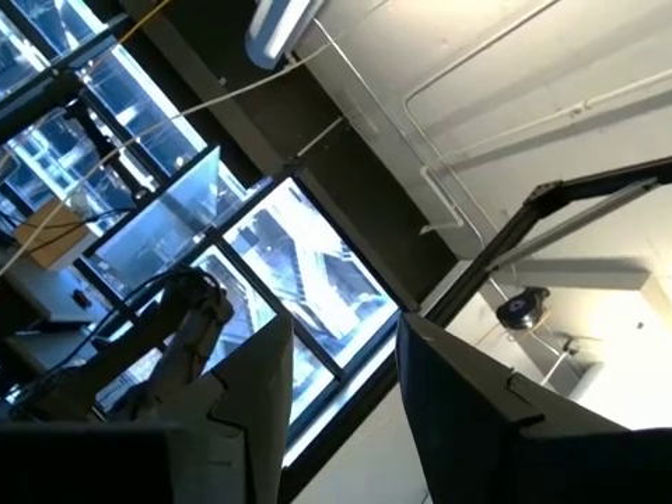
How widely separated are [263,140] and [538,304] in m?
2.301

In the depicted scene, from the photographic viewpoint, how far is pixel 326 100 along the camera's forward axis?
3671 millimetres

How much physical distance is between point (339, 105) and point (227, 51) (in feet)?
3.199

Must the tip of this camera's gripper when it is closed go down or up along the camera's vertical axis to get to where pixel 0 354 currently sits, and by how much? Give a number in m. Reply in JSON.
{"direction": "down", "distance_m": 0.189}

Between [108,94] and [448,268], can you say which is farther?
[448,268]

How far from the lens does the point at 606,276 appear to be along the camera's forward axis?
2923 millimetres

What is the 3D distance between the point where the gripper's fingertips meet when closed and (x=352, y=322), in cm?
371.0

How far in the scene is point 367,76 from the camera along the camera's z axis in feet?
10.709

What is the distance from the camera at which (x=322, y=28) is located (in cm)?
326.7

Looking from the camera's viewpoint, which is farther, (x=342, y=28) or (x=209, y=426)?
(x=342, y=28)

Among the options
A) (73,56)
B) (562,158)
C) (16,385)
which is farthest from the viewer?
(73,56)

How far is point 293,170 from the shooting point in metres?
3.561

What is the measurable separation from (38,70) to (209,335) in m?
3.534

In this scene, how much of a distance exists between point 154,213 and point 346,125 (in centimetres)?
291.3

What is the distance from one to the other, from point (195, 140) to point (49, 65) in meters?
1.134

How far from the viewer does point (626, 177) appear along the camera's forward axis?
0.799m

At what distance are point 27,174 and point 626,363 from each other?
14.500 ft

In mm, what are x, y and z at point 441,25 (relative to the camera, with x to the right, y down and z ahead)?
(575, -1244, 2544)

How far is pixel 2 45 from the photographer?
3.028 meters

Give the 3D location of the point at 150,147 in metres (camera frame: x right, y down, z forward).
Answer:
(-1.420, -0.796, 3.360)

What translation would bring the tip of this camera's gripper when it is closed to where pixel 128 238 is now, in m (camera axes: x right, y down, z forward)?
(-0.468, -0.050, 0.871)

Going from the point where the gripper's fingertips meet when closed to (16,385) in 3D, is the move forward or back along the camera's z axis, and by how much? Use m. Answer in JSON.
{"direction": "forward", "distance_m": 0.747}

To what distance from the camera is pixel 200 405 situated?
6.2cm

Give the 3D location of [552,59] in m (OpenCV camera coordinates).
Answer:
(1.028, -0.920, 2.246)

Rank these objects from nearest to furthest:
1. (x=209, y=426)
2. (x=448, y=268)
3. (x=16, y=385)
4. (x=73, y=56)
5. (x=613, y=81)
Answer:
(x=209, y=426)
(x=16, y=385)
(x=613, y=81)
(x=73, y=56)
(x=448, y=268)

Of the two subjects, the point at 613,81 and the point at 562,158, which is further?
the point at 562,158

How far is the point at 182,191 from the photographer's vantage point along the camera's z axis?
1056 mm
